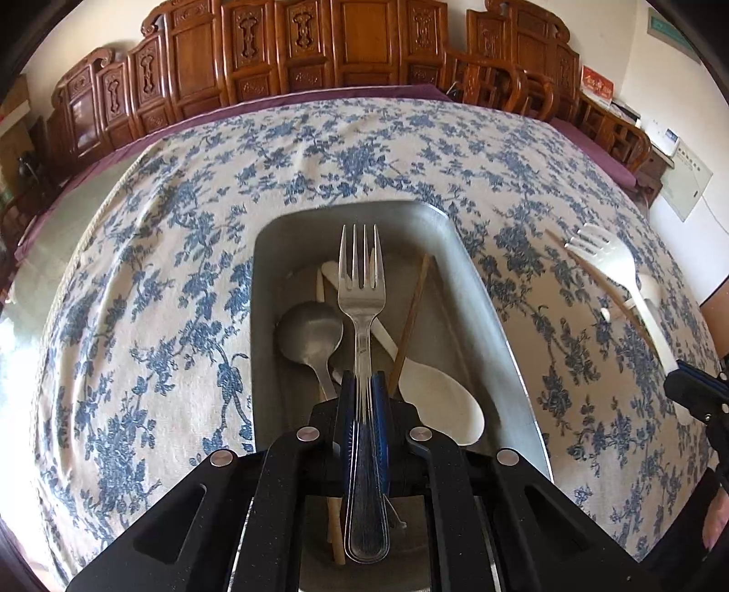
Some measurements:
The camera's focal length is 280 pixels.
1. I'd like to know how much farther the spot at pixel (399, 138) is than the spot at pixel (405, 484) from where the camera is. A rough figure will do. Tell me briefly.
Estimated 11 inches.
2. I'd like to know how much farther the spot at pixel (334, 144) is than the spot at pixel (222, 397) from where the camera is. A rough figure will do. Tell me briefly.
Estimated 7 inches.
3. I'd like to know how much farther the spot at pixel (459, 146) is than the spot at pixel (470, 389) from where the camera is. A rough figure will do. Tell me briefly.
Estimated 7 inches.
